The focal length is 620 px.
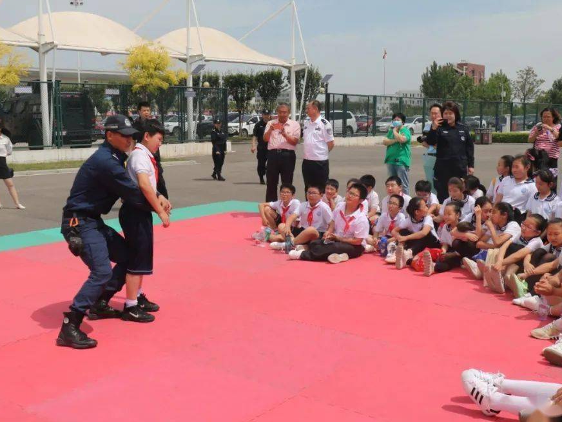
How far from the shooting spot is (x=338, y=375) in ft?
14.7

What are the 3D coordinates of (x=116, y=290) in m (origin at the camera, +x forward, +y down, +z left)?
(5.74, 0.72, 1.50)

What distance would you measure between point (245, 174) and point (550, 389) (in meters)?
16.1

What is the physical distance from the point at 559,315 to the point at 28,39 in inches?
982

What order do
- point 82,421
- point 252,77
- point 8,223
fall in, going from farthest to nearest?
point 252,77 → point 8,223 → point 82,421

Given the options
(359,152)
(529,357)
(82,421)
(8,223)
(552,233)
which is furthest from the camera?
(359,152)

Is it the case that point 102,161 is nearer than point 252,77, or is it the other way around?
point 102,161

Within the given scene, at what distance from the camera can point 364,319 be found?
5.68 meters

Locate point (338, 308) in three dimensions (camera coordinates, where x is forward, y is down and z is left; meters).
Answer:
(6.03, 0.94, -0.55)

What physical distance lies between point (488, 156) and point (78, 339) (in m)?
24.3

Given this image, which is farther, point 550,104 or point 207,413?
point 550,104

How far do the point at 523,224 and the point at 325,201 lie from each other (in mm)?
3263

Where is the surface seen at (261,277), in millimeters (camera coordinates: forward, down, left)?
(7206, 763, 226)

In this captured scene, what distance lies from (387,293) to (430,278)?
869 mm

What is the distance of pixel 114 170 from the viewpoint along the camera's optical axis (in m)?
5.19

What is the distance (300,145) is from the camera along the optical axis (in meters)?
31.9

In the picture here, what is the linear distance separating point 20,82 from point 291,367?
2203 cm

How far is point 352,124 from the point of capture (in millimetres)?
36355

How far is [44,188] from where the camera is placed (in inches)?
621

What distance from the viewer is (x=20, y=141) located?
2322 cm

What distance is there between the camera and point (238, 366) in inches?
184

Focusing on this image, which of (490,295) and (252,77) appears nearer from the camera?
(490,295)

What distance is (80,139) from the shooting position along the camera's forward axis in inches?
925
